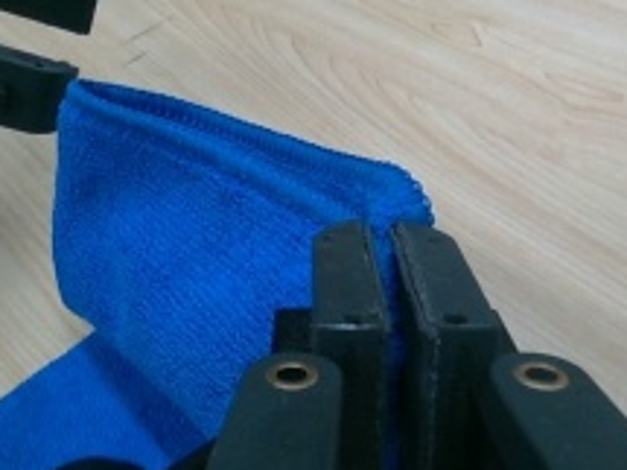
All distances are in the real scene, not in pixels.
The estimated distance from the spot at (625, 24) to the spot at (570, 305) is 7 in.
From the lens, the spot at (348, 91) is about 12 in away.
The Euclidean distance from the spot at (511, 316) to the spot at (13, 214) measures 9 in.
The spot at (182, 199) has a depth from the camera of 5 in.
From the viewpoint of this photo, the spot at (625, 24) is 12 in away.
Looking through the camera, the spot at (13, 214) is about 11 in away.
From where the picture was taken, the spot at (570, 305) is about 8 in away.
